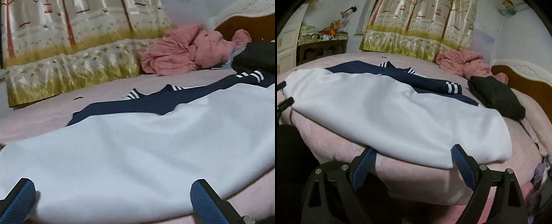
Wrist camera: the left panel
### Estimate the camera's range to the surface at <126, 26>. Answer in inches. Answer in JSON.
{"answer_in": 55.4}

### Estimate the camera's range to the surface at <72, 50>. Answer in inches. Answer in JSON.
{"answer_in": 55.0}

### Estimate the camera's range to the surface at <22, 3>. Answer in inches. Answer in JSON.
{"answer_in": 43.7}

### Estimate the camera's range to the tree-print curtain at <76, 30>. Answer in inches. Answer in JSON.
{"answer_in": 53.7}

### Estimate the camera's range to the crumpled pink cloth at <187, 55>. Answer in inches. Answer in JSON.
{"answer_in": 48.1}

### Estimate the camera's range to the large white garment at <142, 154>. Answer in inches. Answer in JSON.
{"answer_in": 5.7}

